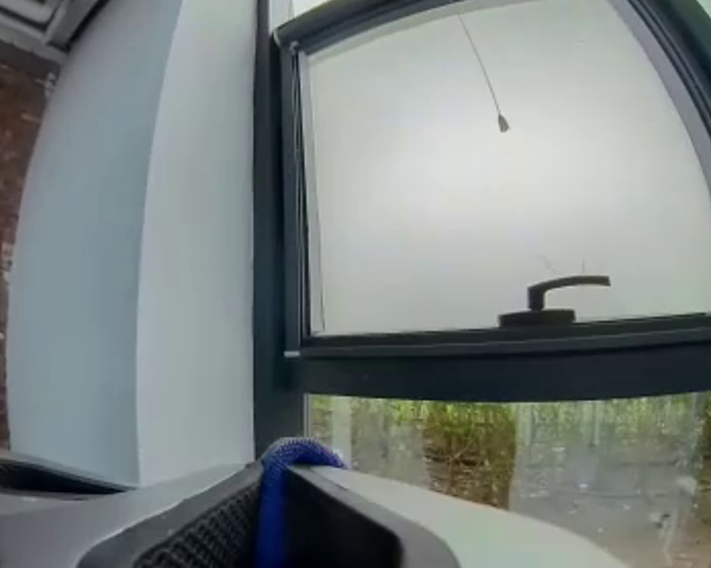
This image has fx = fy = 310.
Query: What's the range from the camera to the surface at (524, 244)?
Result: 51.4 centimetres
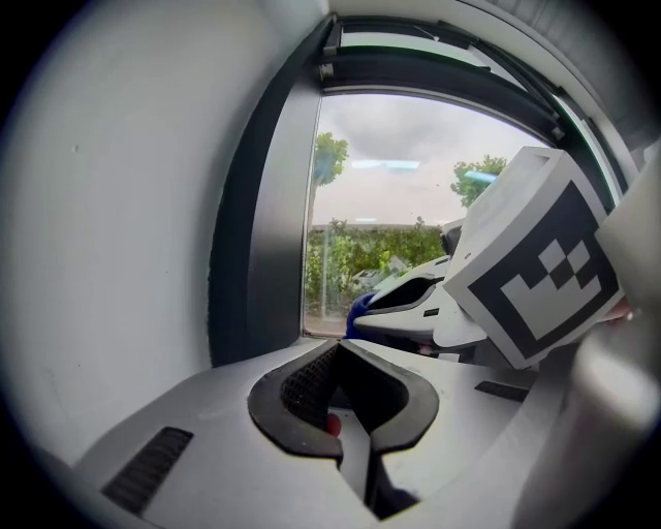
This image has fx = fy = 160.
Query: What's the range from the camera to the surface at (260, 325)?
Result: 13.1 centimetres
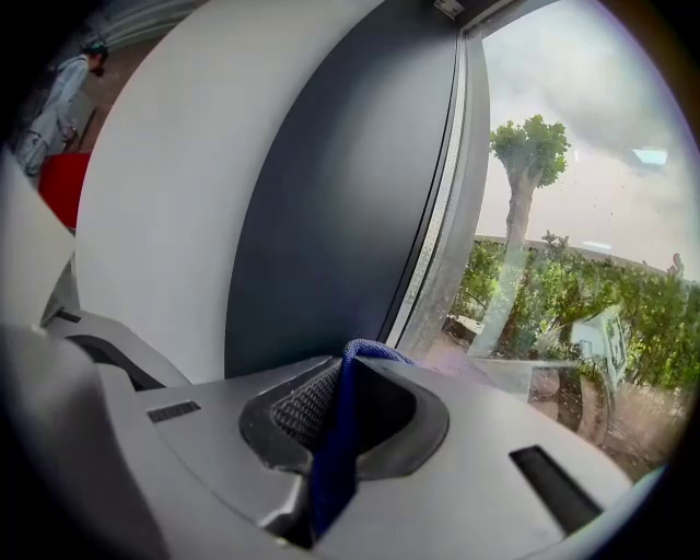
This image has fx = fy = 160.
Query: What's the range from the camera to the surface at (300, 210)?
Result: 9.2 centimetres
